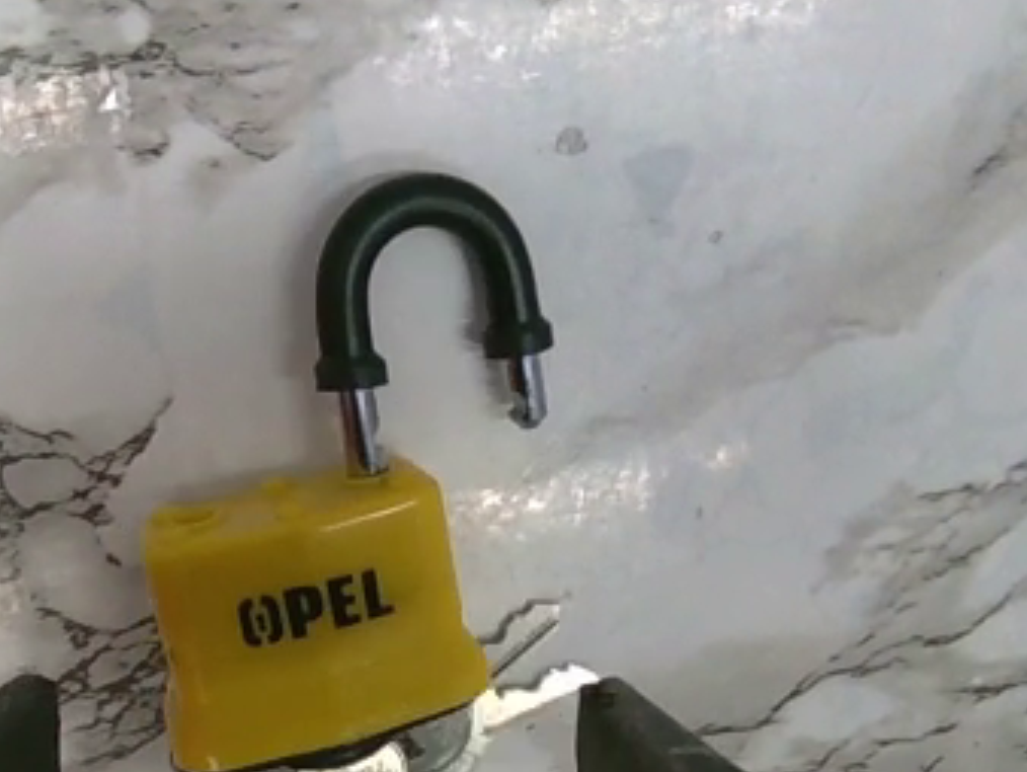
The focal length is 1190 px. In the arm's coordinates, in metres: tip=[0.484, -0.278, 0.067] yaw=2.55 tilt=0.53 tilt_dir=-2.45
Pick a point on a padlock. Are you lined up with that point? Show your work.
Padlock: pixel (308, 591)
Spot straight below the gripper: (303, 630)
Error right in the picture ≈ 0.001 m
Error up in the picture ≈ 0.006 m
Picture right, in the arm's axes = (cos(yaw), sin(yaw)) = (cos(2.55), sin(2.55)) = (-0.830, 0.558)
Picture up, in the arm's axes = (-sin(yaw), cos(yaw)) = (-0.558, -0.830)
Move = error right × picture right + error up × picture up = 0.001 × (-0.830, 0.558) + 0.006 × (-0.558, -0.830) = (-0.004, -0.004) m
New position = tip + move = (0.484, -0.278) + (-0.004, -0.004) = (0.480, -0.282) m
Distance to move = √((-0.004)² + (-0.004)²) = 0.006 m
Lined up (within 0.02 m)? 0.006 < 0.02, so yes
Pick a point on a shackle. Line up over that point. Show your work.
Shackle: pixel (414, 202)
Spot straight below the gripper: (303, 630)
Error right in the picture ≈ 0.020 m
Error up in the picture ≈ 0.057 m
Picture right, in the arm's axes = (cos(yaw), sin(yaw)) = (cos(2.55), sin(2.55)) = (-0.830, 0.558)
Picture up, in the arm's axes = (-sin(yaw), cos(yaw)) = (-0.558, -0.830)
Move = error right × picture right + error up × picture up = 0.020 × (-0.830, 0.558) + 0.057 × (-0.558, -0.830) = (-0.048, -0.036) m
New position = tip + move = (0.484, -0.278) + (-0.048, -0.036) = (0.436, -0.314) m
Distance to move = √((-0.048)² + (-0.036)²) = 0.060 m
Lined up before moving (within 0.02 m)? 0.060 ≥ 0.02, so no
